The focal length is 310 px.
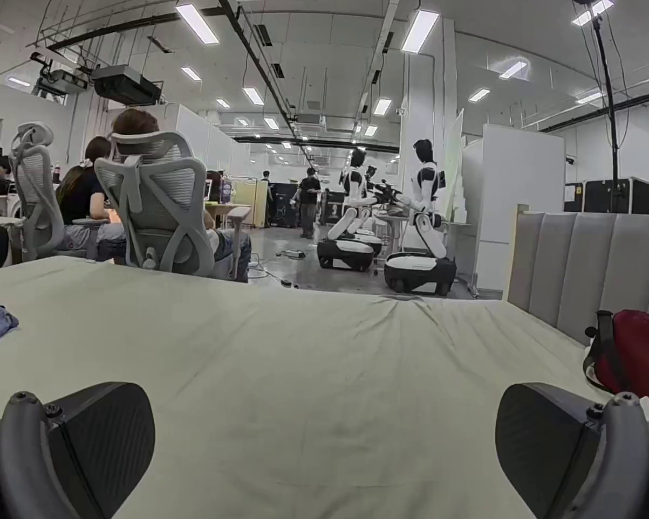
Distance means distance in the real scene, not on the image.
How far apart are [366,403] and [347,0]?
256.54 inches

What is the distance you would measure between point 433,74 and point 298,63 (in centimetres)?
329.2

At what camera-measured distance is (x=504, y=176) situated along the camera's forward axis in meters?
2.659

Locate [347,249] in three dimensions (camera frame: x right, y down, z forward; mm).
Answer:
(275, -123, 3724)

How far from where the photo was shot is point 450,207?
10.835 ft

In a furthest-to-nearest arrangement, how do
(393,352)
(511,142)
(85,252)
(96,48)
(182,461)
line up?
1. (96,48)
2. (511,142)
3. (85,252)
4. (393,352)
5. (182,461)

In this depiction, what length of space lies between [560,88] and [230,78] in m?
8.290

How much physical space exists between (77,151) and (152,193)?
6.914 meters

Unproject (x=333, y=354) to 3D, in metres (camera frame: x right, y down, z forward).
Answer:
(0.019, 0.197, 0.619)

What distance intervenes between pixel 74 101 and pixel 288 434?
842.5cm

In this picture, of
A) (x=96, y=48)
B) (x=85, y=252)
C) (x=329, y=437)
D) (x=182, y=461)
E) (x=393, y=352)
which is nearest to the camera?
(x=182, y=461)

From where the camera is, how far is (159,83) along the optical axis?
5.870 meters

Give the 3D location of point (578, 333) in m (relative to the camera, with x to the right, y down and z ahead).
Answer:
(0.682, 0.217, 0.632)

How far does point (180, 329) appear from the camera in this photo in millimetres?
643

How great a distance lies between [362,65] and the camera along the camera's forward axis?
245.79 inches

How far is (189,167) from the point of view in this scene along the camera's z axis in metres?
0.999

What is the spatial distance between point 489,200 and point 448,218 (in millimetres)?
611

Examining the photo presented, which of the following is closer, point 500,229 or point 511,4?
point 500,229

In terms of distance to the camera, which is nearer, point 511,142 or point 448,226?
point 511,142

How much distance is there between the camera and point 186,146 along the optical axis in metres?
1.004

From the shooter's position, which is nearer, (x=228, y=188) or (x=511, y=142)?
(x=228, y=188)

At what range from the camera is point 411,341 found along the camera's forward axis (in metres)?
0.698

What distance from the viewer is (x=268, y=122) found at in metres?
7.294
